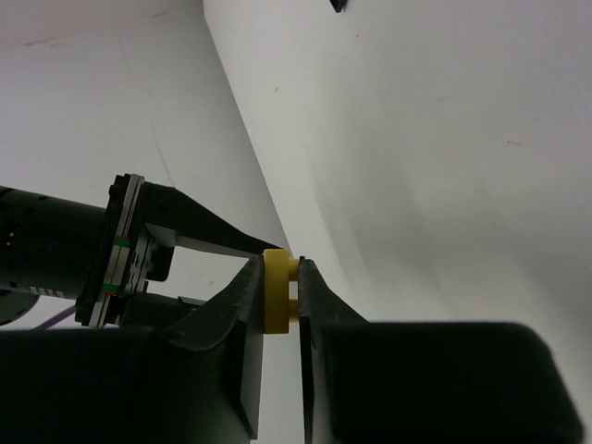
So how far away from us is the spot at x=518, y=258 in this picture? about 5.8in
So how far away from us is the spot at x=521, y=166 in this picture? about 5.2in
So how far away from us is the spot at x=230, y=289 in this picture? about 4.3in
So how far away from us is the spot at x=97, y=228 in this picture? about 7.8in
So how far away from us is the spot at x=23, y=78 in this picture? about 24.2in
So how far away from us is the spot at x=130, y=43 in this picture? about 26.2in
